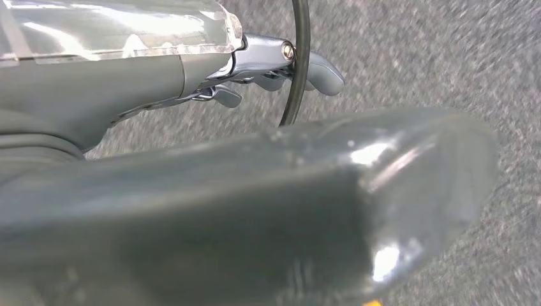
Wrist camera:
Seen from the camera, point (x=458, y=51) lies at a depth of 62.1 cm.
